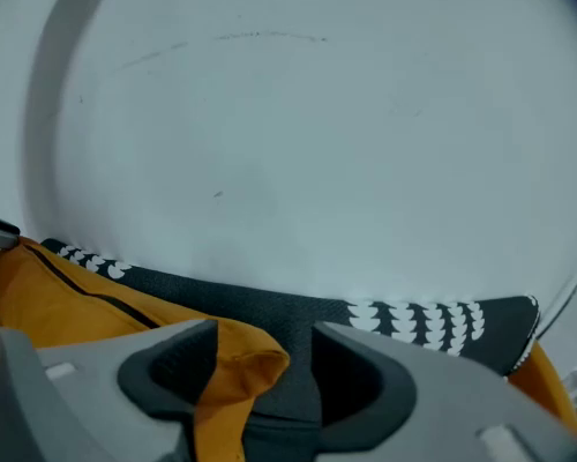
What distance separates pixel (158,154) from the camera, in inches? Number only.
6.3
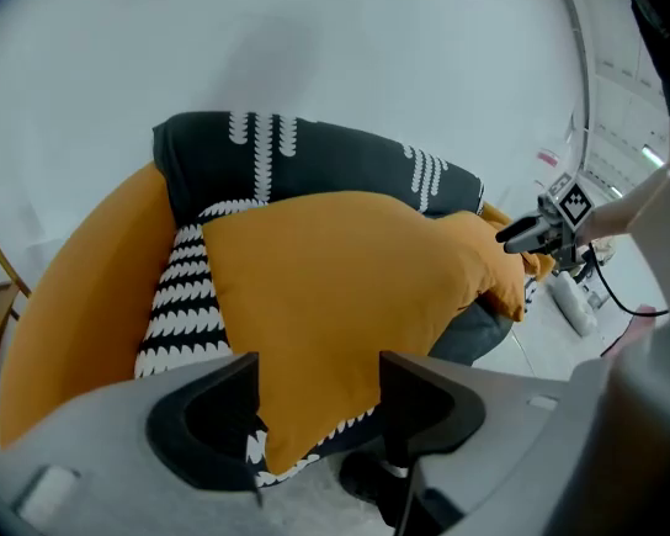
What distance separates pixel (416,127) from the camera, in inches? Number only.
24.2
